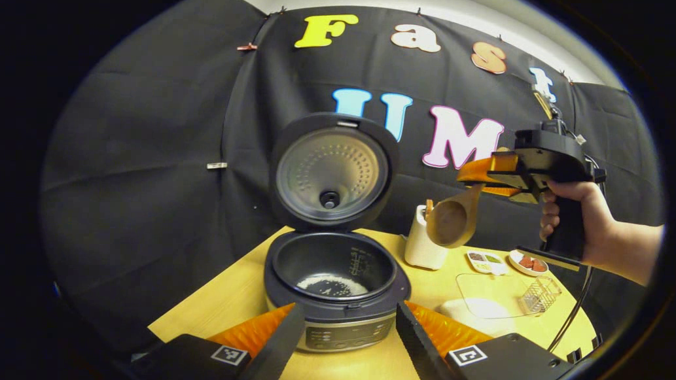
Along the viewing direction, how far away is the chopstick holder at (419, 246)? No need to be exact. Write numbers in words. -> twenty-two inches
Quick one: pixel (423, 264) nearer the lens than pixel (276, 242)? Answer yes or no. -> no
between pixel (421, 351) and pixel (412, 207) which is further from camera -> pixel (412, 207)
